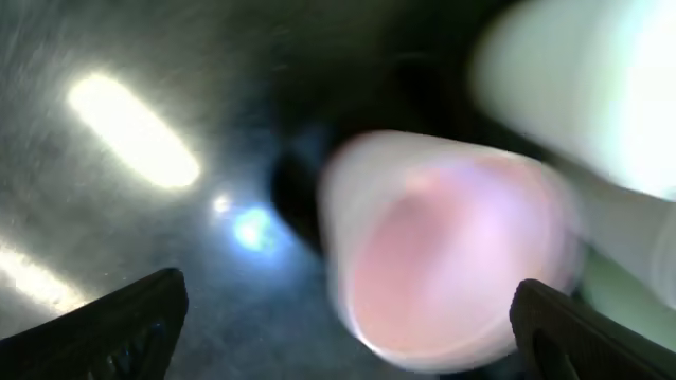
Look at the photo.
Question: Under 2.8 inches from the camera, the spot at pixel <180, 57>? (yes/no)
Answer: no

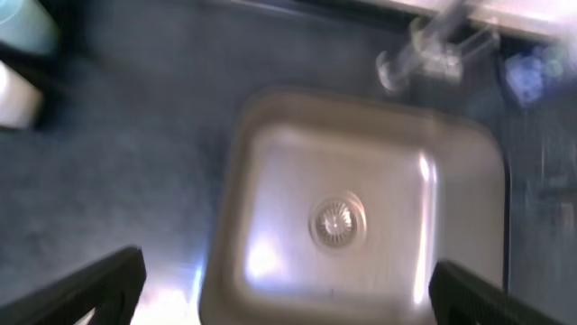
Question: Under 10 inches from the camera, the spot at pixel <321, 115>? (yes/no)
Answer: no

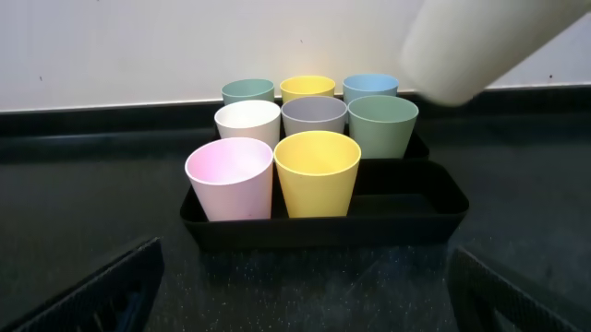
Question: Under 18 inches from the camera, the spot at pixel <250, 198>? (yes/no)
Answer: yes

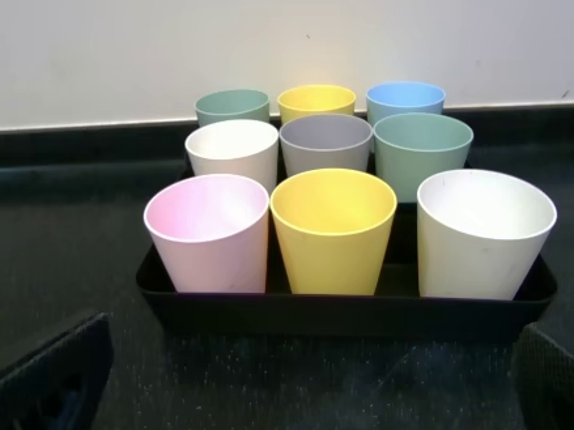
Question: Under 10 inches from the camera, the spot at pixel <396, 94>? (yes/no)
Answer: no

